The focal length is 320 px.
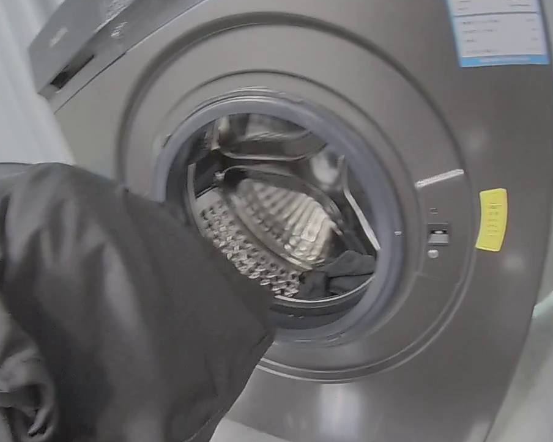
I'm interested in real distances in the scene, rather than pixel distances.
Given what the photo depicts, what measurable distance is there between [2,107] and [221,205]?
4.688ft

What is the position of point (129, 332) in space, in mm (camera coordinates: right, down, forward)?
(-78, 58, 151)

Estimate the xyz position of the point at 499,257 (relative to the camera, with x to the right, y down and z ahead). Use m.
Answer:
(0.200, 0.022, 0.264)

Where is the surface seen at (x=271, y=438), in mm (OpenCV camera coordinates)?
(6, 455, 575)

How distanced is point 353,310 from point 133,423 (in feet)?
0.934

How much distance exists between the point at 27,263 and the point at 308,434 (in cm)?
55.7

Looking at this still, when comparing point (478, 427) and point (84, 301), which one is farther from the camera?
point (478, 427)

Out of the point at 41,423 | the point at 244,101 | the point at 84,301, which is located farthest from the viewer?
the point at 244,101

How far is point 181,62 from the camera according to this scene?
12.83 inches

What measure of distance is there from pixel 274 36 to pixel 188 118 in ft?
0.426

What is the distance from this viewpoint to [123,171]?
17.07 inches

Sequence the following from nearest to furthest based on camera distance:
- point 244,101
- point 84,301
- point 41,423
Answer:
point 41,423
point 84,301
point 244,101

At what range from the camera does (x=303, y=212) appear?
2.273 ft

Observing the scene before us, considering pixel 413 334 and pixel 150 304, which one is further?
pixel 413 334

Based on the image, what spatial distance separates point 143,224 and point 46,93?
38.9cm

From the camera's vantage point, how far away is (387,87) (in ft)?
0.855

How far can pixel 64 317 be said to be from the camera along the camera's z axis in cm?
14.3

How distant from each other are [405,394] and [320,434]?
214mm

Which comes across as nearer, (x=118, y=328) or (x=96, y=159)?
(x=118, y=328)

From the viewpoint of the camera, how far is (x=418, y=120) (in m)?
0.260

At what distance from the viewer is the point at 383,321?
0.351 meters

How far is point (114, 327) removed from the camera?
5.95 inches

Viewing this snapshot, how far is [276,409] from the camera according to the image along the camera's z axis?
51.3cm
